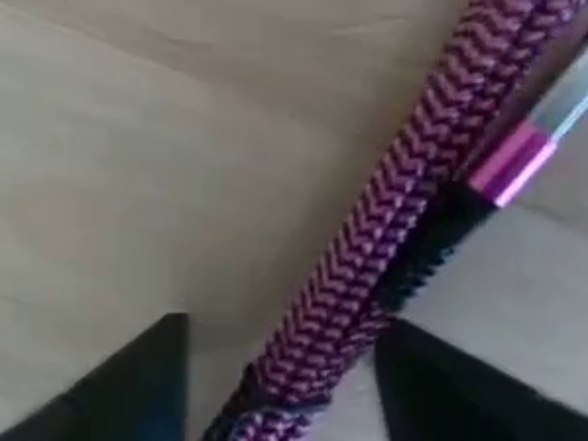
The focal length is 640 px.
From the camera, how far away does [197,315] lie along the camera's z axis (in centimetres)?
10.5

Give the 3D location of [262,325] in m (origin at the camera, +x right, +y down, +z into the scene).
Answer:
(-0.005, 0.017, 0.106)

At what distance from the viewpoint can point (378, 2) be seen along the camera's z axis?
0.10m

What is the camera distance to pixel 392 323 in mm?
103

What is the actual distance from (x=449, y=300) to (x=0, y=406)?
3.11 inches

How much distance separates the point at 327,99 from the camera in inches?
3.86

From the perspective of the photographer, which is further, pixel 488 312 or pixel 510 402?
pixel 488 312

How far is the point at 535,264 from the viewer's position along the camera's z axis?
0.10 m

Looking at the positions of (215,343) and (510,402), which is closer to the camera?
(510,402)

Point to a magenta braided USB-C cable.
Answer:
(410, 154)

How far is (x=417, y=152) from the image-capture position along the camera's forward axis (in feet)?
0.30

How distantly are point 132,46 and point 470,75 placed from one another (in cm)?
4.9

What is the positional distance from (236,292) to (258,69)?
0.04m

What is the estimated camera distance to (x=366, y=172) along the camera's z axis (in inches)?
3.96

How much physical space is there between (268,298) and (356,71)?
38 millimetres

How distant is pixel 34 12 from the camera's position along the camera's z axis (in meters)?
0.09

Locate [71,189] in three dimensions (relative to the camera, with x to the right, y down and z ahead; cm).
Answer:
(-3.6, -0.5, 10.0)
